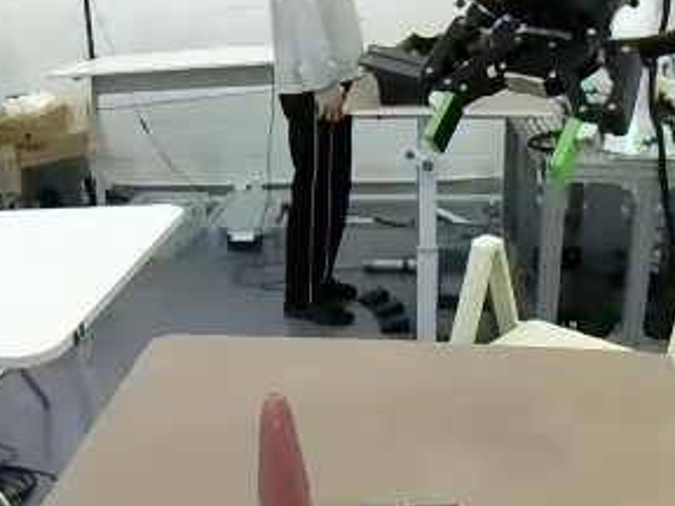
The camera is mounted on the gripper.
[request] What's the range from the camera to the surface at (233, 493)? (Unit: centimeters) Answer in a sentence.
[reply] From where the picture was taken, the surface at (233, 493) is about 70.0 centimeters away.
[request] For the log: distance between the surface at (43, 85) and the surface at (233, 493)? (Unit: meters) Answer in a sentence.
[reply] The straight-line distance between the surface at (43, 85) and the surface at (233, 493) is 4.205 meters.
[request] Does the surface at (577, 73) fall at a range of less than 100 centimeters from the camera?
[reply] yes
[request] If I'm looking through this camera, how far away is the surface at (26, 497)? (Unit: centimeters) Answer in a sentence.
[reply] The z-distance from the camera to the surface at (26, 497) is 219.5 centimeters.
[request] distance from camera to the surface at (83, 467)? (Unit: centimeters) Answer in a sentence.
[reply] The surface at (83, 467) lies at roughly 73.1 centimeters from the camera.
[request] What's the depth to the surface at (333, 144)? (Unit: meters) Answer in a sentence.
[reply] The surface at (333, 144) lies at roughly 2.647 meters from the camera.
